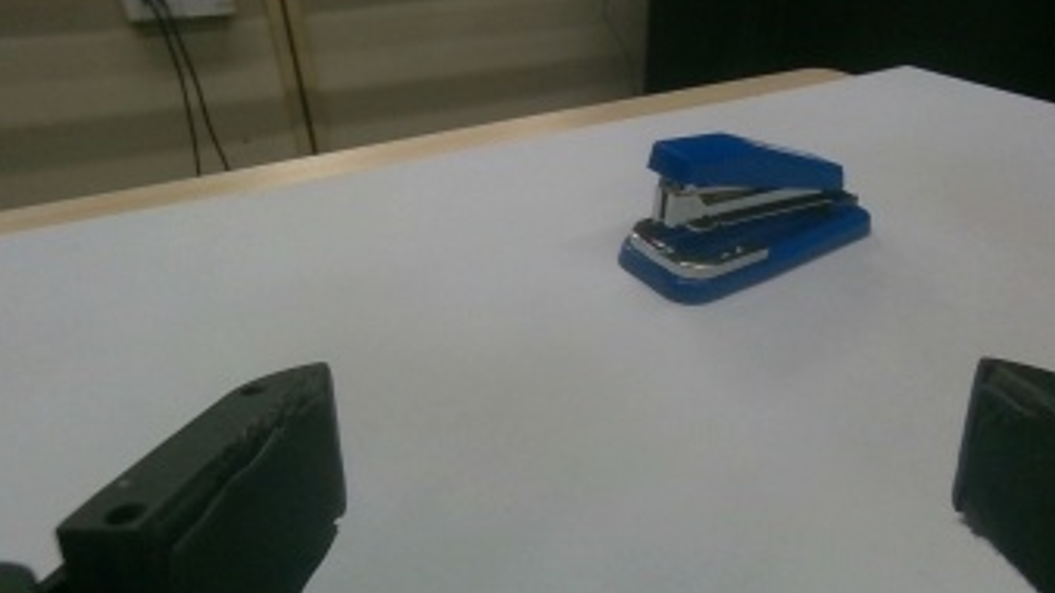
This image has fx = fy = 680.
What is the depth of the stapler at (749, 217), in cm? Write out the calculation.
Real span ≈ 6.7 cm
Edges: (730, 292), (768, 147)
Apparent span = √((768 - 730)² + (292 - 147)²) = 150 px
Distance from the camera = focal length × real span / apparent span = 680 × 6.7 / 150 = 30.4 cm
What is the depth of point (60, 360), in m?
0.26
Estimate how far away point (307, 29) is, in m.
1.34
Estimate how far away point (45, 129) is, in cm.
112.8
